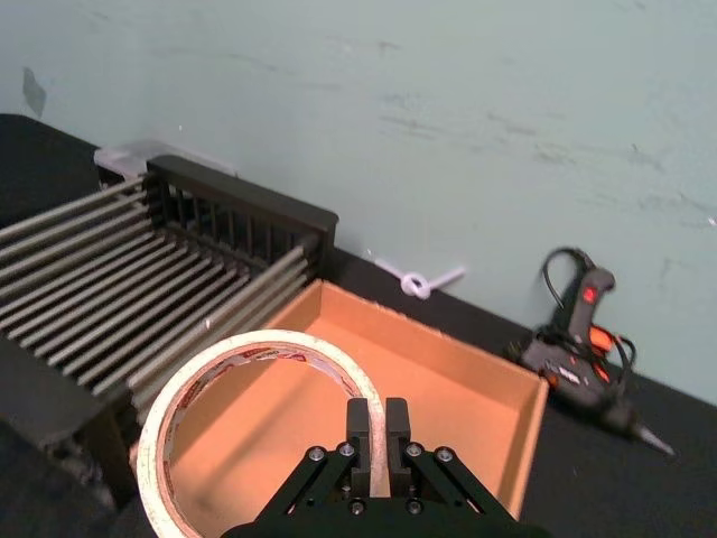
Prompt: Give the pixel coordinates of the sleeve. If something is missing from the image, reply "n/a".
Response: n/a

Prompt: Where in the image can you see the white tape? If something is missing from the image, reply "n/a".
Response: (241, 381)

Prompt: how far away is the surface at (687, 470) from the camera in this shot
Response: The depth is 0.316 meters.

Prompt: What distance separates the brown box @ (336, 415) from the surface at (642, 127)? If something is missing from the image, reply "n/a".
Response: Straight line: 0.296 meters.

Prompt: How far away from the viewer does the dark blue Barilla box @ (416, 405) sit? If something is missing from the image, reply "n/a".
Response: n/a

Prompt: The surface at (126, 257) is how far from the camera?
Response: About 0.429 meters from the camera.

